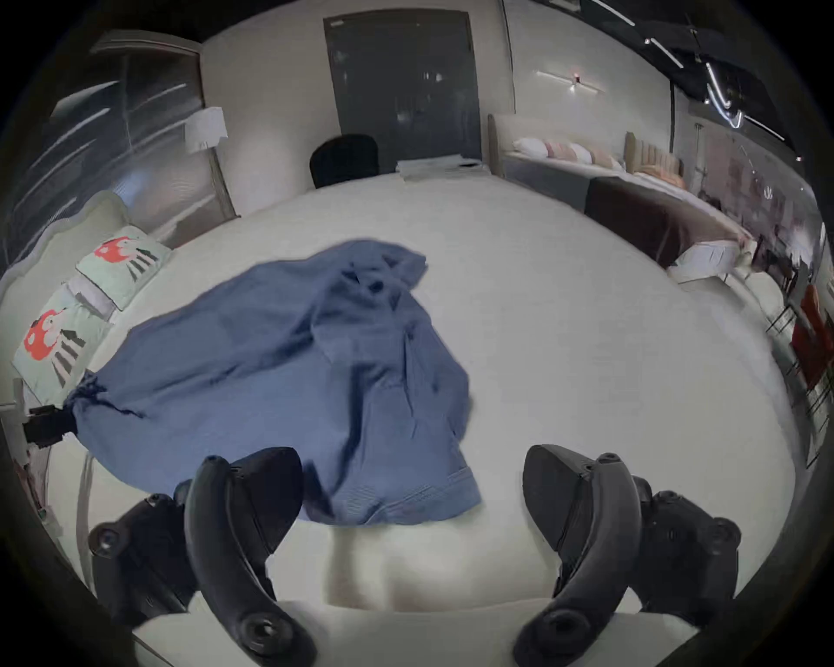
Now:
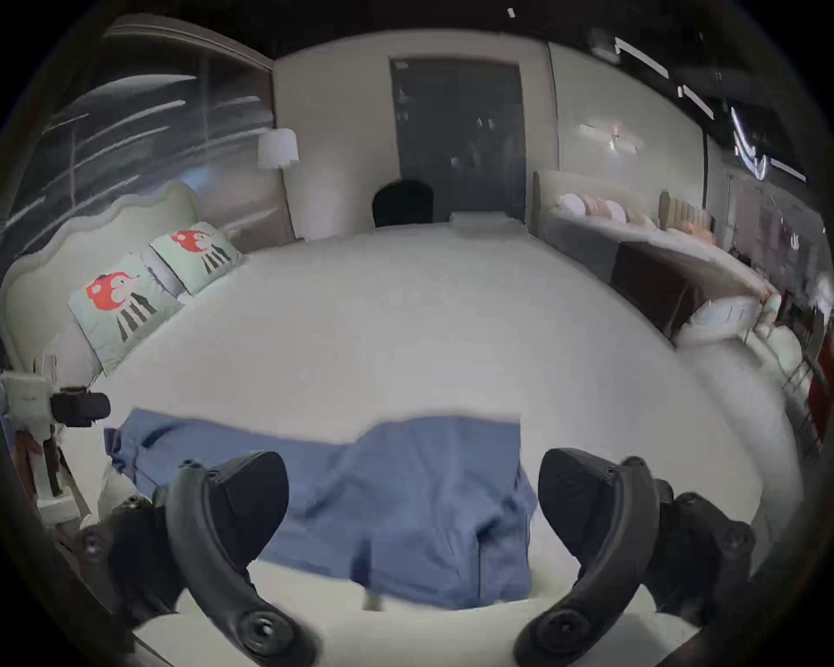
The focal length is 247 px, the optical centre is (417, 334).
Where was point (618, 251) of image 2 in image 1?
[589, 190]
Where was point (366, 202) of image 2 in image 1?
[303, 162]
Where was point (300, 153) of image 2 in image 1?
[229, 129]
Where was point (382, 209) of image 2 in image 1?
[321, 166]
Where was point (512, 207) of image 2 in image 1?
[467, 149]
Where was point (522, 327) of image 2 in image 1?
[499, 284]
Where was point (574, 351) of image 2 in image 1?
[587, 317]
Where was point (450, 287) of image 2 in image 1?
[388, 238]
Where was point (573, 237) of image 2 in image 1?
[537, 179]
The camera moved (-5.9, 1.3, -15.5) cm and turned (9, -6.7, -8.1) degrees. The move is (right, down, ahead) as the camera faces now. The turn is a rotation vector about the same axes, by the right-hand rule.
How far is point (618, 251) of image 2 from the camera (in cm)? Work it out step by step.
Same point in image 1: (589, 190)
Lens distortion: too large to triangulate
Depth ≈ 125.3 cm
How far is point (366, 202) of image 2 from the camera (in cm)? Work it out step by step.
Same point in image 1: (303, 162)
Lens distortion: too large to triangulate
Depth ≈ 243.2 cm
